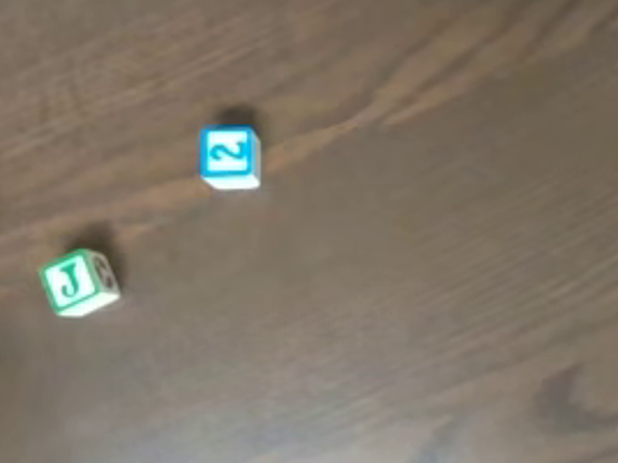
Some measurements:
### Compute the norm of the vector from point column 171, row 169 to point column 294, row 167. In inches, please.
3 in

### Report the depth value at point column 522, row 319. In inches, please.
17 in

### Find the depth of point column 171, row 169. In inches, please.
19 in

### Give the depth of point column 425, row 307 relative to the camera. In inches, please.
18 in

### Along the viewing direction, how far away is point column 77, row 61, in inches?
20 in

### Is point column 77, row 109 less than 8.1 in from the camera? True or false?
false

